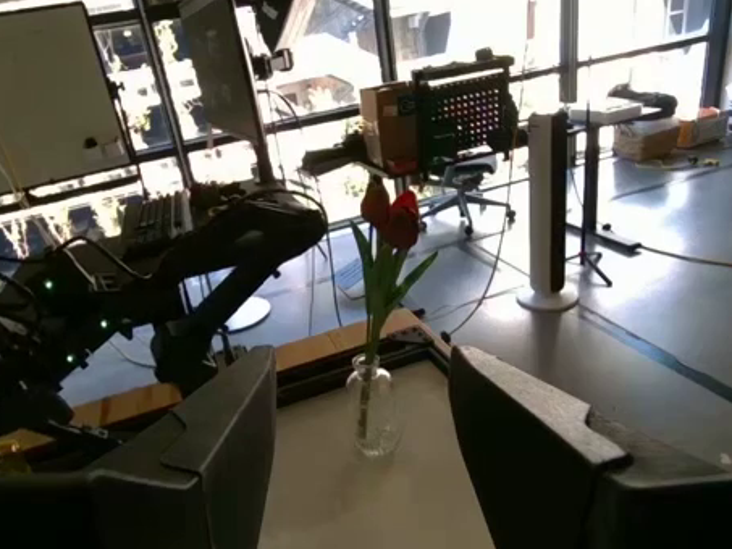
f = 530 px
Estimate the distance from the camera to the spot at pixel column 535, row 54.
14 feet
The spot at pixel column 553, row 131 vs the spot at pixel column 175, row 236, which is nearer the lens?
the spot at pixel column 175, row 236
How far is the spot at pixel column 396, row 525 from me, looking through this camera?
2 feet
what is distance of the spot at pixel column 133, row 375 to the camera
8 feet
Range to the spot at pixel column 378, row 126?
8 feet
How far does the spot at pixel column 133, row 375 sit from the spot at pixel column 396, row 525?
7 feet
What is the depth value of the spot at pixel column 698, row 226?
11 feet
